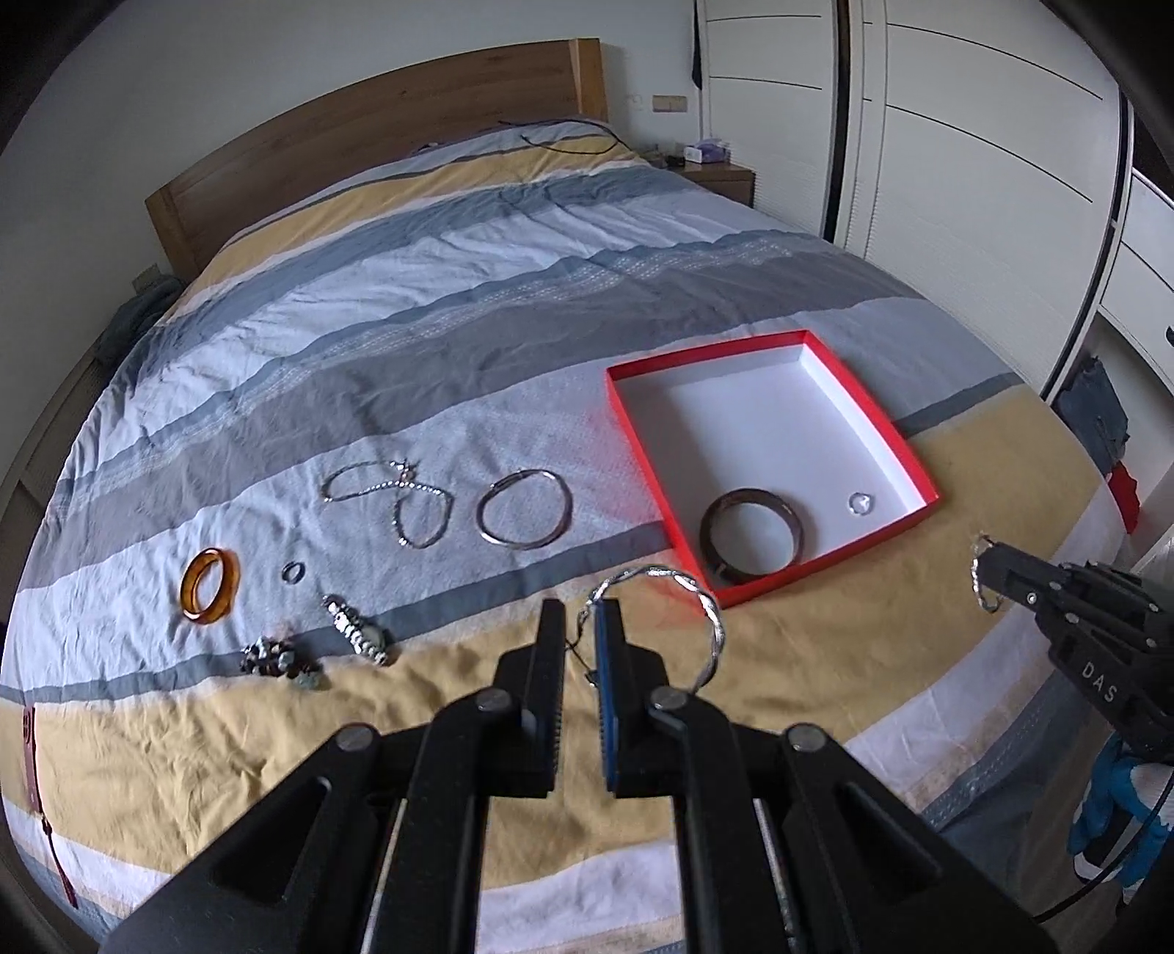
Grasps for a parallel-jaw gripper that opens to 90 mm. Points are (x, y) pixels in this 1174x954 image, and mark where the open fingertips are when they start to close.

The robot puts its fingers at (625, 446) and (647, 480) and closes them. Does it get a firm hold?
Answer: No

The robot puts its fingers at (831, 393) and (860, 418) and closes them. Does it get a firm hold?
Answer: No

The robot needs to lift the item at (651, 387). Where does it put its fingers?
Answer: [[613, 469], [660, 456]]

